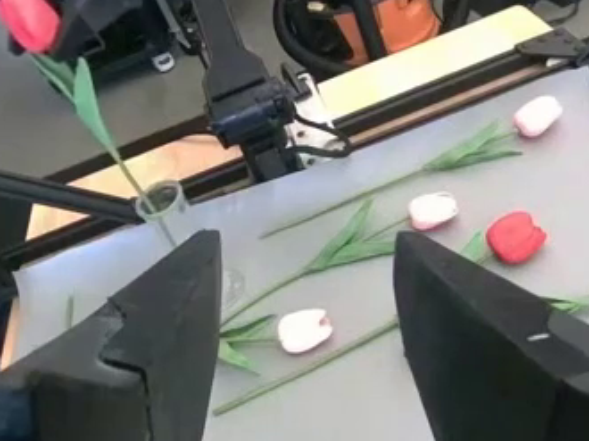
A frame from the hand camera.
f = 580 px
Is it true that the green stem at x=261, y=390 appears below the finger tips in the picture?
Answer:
Yes.
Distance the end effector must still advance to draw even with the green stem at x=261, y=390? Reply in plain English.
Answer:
The along-axis distance from the fingertips to the green stem at x=261, y=390 works out to 30.0 cm.
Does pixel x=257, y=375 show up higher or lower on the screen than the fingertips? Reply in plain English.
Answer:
In the frame, pixel x=257, y=375 appears lower than the fingertips.
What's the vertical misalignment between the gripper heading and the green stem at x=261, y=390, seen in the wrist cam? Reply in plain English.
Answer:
The gripper's vertical error to the green stem at x=261, y=390, expressed in its own frame, is 31.2 cm down.
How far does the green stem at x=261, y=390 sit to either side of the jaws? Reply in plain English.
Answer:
Measured left/right from the fingertips, the green stem at x=261, y=390 sits 0.8 cm to the left.
